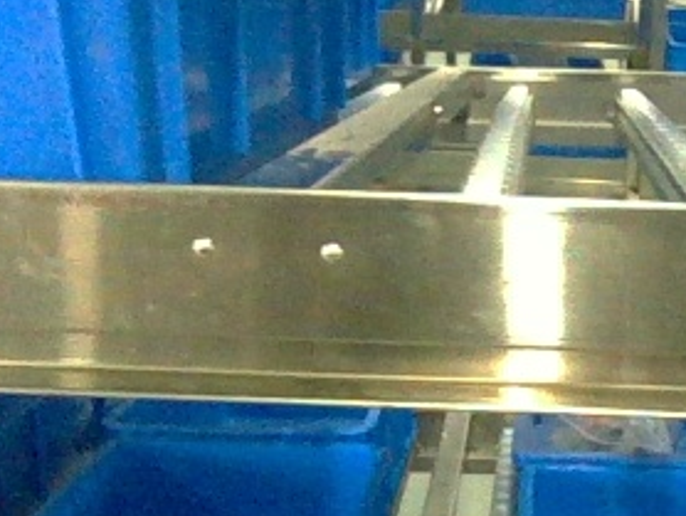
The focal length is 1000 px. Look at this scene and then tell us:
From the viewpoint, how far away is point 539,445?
3.588 feet

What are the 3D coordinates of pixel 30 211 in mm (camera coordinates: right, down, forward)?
(-130, -18, 466)

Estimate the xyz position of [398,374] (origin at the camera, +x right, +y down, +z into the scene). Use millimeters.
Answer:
(26, 54, 469)

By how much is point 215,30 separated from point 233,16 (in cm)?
2.0

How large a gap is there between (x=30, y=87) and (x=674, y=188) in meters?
0.442

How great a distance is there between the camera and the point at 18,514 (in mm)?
1283

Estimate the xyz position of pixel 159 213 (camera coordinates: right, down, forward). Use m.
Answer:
(-0.076, -0.017, 0.459)

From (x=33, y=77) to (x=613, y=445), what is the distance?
81.0cm

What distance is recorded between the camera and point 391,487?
1.114 m

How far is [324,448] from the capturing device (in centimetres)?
112.7

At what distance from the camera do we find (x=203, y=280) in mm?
466

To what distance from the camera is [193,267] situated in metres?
0.465

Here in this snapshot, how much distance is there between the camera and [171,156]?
0.503m

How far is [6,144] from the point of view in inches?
18.89

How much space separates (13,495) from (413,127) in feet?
2.541

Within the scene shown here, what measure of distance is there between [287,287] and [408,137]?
300 mm

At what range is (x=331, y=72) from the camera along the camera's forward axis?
2.810 feet

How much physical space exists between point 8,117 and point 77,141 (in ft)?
0.106
